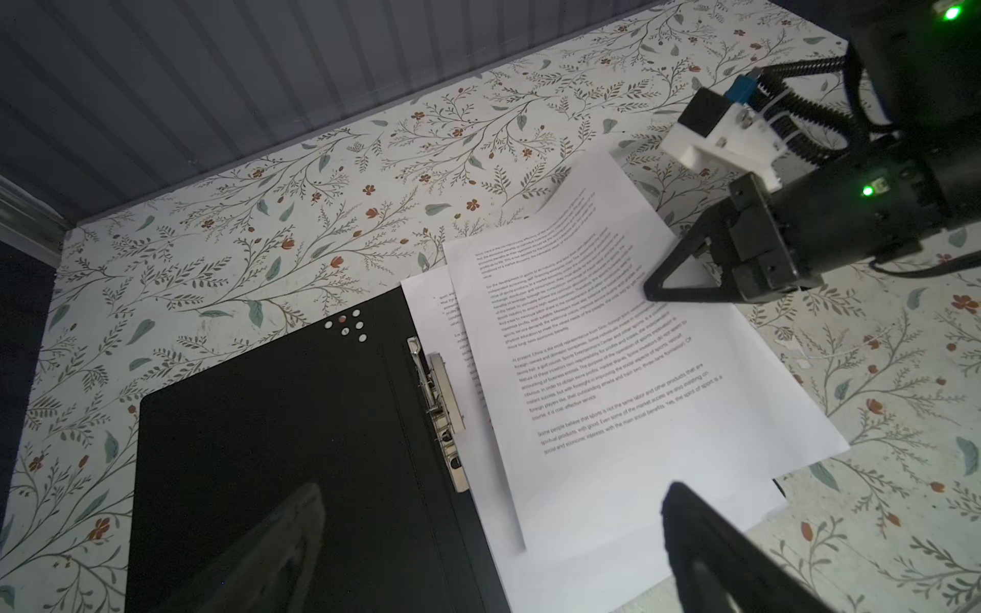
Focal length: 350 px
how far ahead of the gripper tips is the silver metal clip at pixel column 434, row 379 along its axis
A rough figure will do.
0.19 m from the fingertips.
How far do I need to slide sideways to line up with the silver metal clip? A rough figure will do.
It comes to 0.05 m to the left.
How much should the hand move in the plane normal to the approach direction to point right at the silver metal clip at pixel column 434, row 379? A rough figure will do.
Go 0.05 m to the left and 0.11 m down.
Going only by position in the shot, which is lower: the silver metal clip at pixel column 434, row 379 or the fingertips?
In the shot, the fingertips appear lower than the silver metal clip at pixel column 434, row 379.
